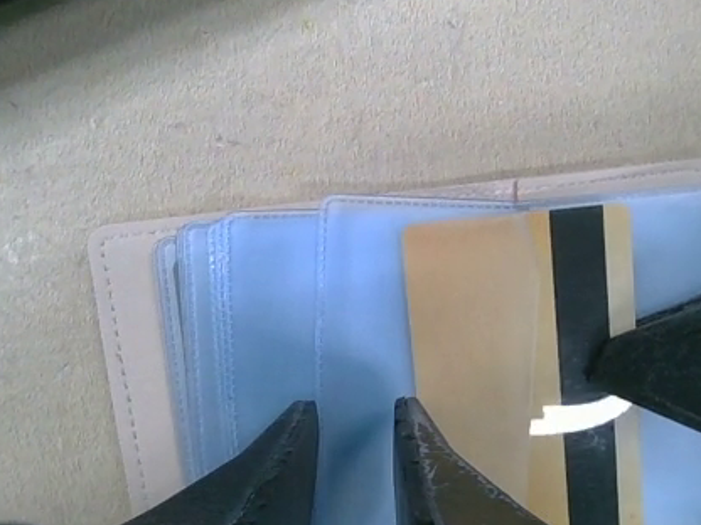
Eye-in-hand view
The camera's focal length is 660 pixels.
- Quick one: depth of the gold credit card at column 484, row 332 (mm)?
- about 156 millimetres
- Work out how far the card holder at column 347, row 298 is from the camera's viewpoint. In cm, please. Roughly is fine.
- about 15 centimetres
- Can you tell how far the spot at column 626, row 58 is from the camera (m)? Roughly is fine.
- about 0.17 metres
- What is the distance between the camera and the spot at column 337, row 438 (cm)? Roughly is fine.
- about 15 centimetres
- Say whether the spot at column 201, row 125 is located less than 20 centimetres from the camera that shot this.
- yes
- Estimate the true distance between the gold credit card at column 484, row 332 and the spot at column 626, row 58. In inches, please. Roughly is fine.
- about 3 inches
